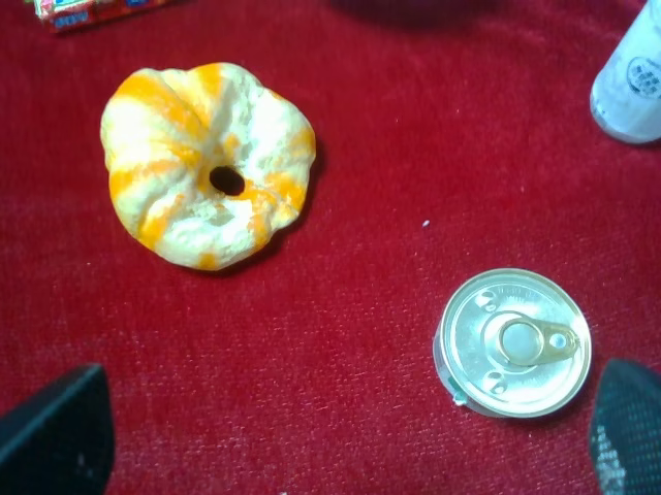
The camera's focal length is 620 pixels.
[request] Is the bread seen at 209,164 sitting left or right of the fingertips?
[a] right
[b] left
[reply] b
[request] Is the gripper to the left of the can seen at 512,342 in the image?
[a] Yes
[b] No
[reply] a
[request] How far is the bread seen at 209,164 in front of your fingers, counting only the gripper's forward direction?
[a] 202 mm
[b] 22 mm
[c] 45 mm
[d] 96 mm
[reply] a
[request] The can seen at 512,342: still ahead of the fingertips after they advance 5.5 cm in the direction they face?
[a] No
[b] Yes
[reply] b
